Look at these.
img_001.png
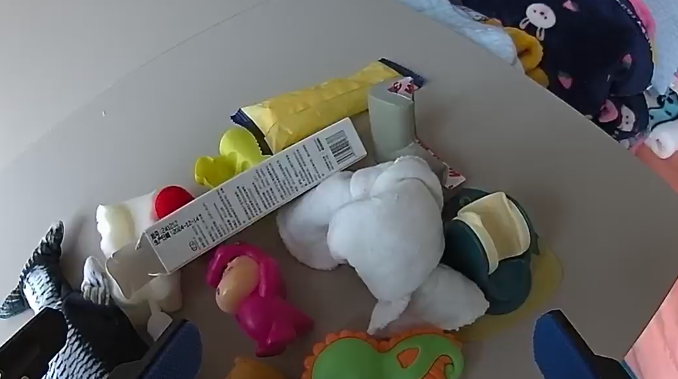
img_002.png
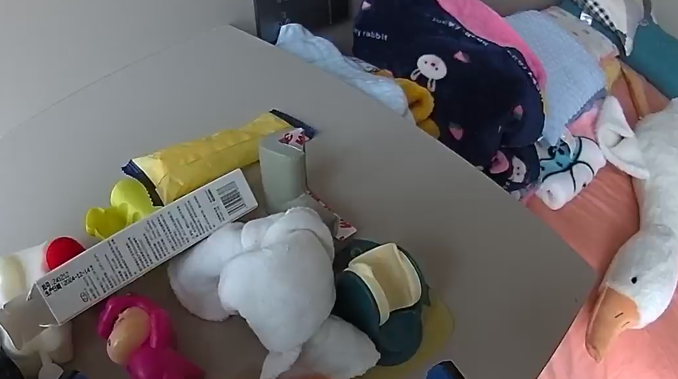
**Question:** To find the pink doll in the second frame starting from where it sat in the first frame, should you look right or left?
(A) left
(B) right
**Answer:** A

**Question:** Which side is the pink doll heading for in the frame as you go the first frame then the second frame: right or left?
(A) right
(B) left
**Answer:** B

